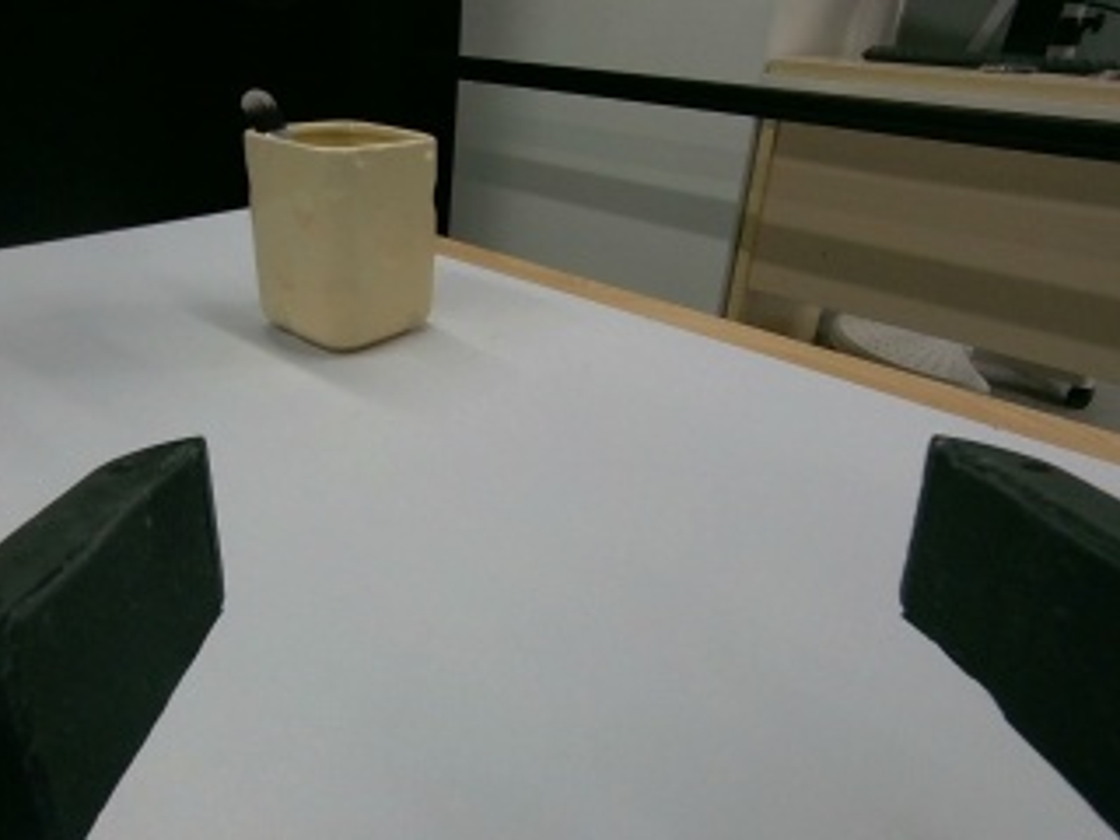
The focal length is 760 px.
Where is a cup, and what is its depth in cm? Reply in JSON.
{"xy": [341, 173], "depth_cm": 37.0}
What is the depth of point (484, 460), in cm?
33.0
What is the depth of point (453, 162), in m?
1.686
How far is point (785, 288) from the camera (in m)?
1.508
